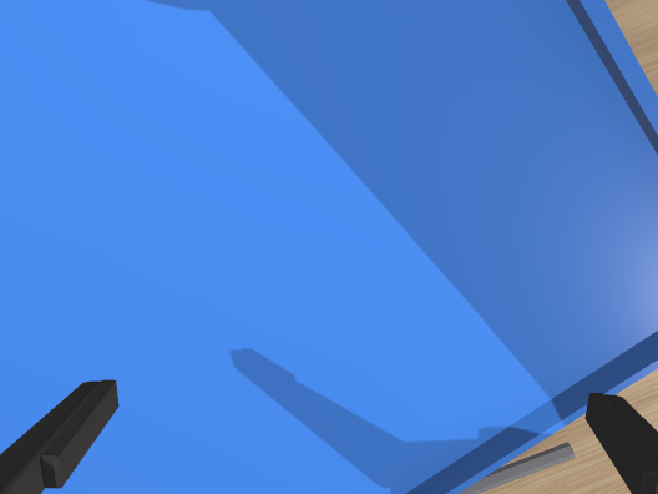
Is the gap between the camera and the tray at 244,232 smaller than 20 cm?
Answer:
Yep.
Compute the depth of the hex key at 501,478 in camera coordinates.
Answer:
18.8 cm.
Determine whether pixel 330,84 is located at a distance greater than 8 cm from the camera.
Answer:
Yep.
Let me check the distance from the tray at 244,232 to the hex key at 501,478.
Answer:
12.4 cm.
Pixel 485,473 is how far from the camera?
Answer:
17.4 cm.
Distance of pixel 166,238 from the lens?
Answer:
12.3 cm.
